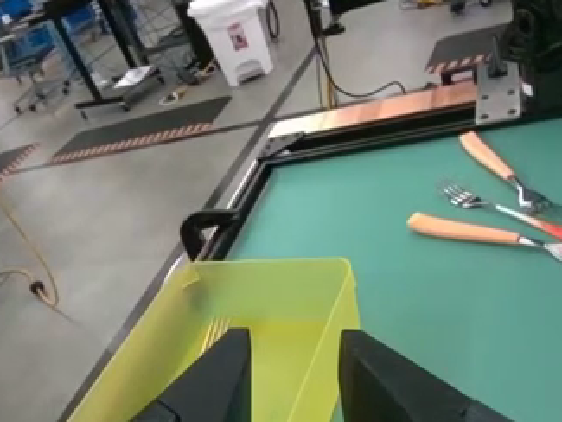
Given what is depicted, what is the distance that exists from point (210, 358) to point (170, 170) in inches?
133.82

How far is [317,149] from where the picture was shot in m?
0.80

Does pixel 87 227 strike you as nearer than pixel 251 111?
Yes

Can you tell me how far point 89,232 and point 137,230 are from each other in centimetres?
37.2

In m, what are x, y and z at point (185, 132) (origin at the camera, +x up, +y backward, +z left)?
(0.531, -3.835, 0.656)

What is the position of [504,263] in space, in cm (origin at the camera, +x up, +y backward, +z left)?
(-4.7, -50.2, -19.5)

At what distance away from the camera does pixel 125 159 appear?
380.5cm

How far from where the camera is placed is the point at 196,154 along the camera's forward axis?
11.388 feet

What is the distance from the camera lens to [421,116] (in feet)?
2.53

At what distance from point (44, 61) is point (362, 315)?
20.239ft

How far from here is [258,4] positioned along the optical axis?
12.898 feet

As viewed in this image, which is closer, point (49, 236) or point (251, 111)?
point (49, 236)

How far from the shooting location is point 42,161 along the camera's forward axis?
4.46 m

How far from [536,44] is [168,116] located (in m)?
3.82

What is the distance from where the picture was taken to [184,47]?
5217 millimetres

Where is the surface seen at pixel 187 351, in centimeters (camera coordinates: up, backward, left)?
(-13.8, -53.3, 9.2)

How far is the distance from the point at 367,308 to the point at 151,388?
8.23 inches

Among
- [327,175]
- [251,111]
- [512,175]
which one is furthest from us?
[251,111]

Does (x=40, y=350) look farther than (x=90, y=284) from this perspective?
No

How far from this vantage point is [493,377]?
40.7 cm

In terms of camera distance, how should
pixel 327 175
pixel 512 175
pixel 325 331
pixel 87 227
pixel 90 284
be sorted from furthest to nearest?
pixel 87 227
pixel 90 284
pixel 327 175
pixel 512 175
pixel 325 331

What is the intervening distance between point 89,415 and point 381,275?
0.29 metres

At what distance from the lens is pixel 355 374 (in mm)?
92
